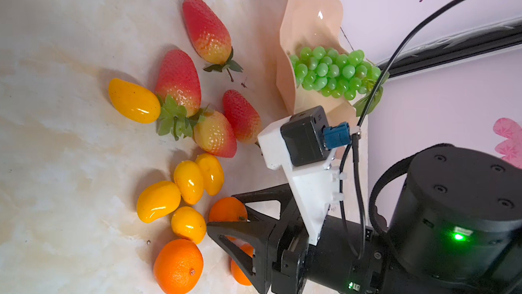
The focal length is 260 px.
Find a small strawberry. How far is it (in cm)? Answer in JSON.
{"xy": [207, 32], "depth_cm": 23.8}
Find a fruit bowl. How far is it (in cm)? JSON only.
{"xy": [314, 14], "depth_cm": 40.6}
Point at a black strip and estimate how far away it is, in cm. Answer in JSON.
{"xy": [490, 41], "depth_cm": 68.2}
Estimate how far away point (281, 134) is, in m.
0.179
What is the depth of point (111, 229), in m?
0.190
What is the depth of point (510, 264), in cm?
13.8
